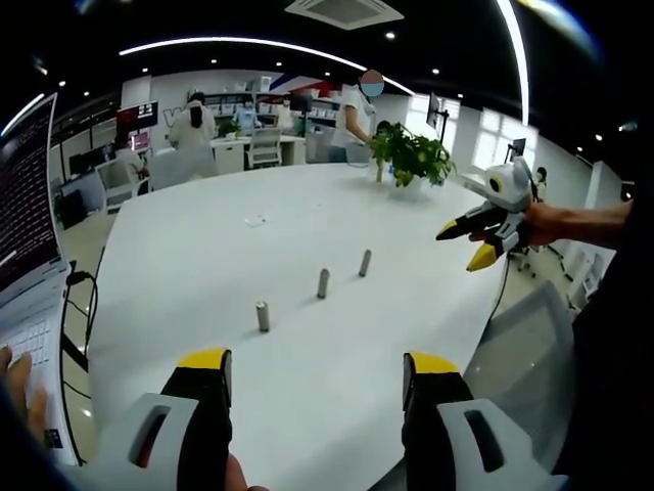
The spot at pixel 169,127 and the spot at pixel 244,354 differ in depth, and the closer of them is the spot at pixel 244,354.
In camera coordinates, the spot at pixel 234,160 has a depth of 257.1 centimetres.
The Euclidean distance from the spot at pixel 453,291 to the spot at pixel 185,355 measures 52.1 centimetres.
From the lens, the spot at pixel 453,291 is about 41.5 centimetres away.
Between the spot at pixel 234,160 and the spot at pixel 336,355, the distance is 296.4 centimetres.
The spot at pixel 336,355 has a depth from the camera of 27.9 centimetres.
